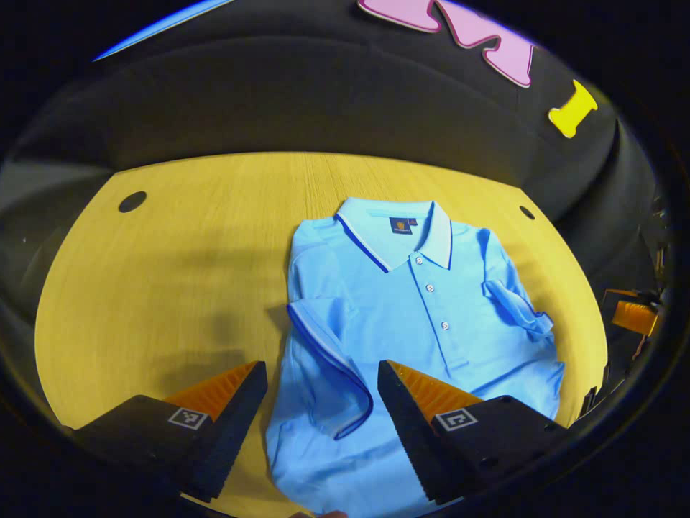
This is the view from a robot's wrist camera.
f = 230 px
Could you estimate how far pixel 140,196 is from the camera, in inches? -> 10.0 in
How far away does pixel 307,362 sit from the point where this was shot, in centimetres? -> 15.5 cm
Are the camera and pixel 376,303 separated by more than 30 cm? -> nope
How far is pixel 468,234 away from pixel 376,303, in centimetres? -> 21.0 cm
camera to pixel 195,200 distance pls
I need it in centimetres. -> 26.7 cm
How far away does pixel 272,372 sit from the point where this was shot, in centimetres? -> 15.8 cm
